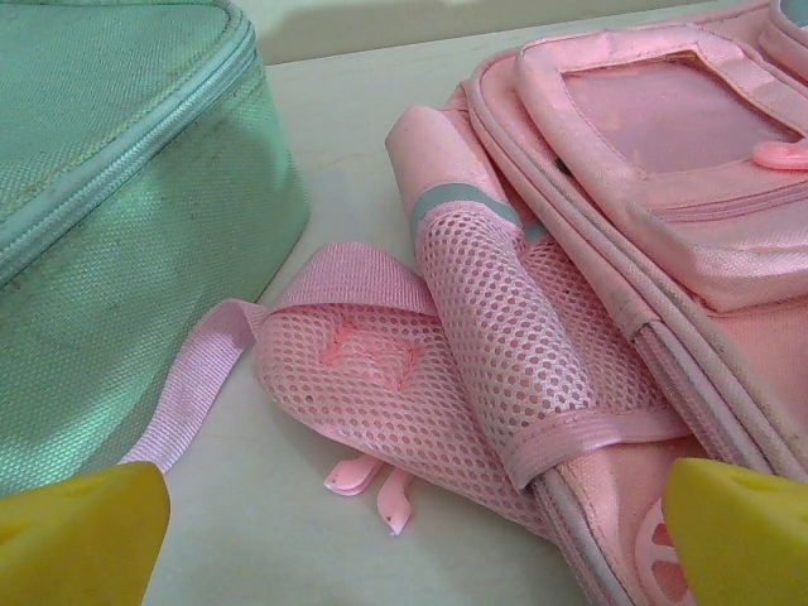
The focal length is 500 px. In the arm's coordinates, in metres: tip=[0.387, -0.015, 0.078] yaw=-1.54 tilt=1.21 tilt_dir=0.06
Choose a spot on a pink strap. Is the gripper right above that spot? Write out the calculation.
Pink strap: pixel (190, 390)
Where the gripper would land: (435, 572)
Gap right in the picture ≈ -0.083 m
Gap up in the picture ≈ 0.057 m
Picture right, in the arm's axes = (cos(yaw), sin(yaw)) = (cos(-1.54), sin(-1.54)) = (0.031, -1.000)
Picture up, in the arm's axes = (-sin(yaw), cos(yaw)) = (1.000, 0.031)
Move = gap right × picture right + gap up × picture up = -0.083 × (0.031, -1.000) + 0.057 × (1.000, 0.031) = (0.054, 0.085) m
New position = tip + move = (0.387, -0.015) + (0.054, 0.085) = (0.441, 0.070) m
Distance to move = √(0.054² + 0.085²) = 0.101 m
Lined up (within 0.02 m)? 0.101 ≥ 0.02, so no
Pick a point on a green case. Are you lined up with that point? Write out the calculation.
Green case: pixel (114, 229)
Where the gripper would land: (435, 572)
Gap right in the picture ≈ -0.085 m
Gap up in the picture ≈ 0.074 m
Picture right, in the arm's axes = (cos(yaw), sin(yaw)) = (cos(-1.54), sin(-1.54)) = (0.031, -1.000)
Picture up, in the arm's axes = (-sin(yaw), cos(yaw)) = (1.000, 0.031)
Move = gap right × picture right + gap up × picture up = -0.085 × (0.031, -1.000) + 0.074 × (1.000, 0.031) = (0.071, 0.087) m
New position = tip + move = (0.387, -0.015) + (0.071, 0.087) = (0.458, 0.072) m
Distance to move = √(0.071² + 0.087²) = 0.112 m
Lined up (within 0.02 m)? 0.112 ≥ 0.02, so no
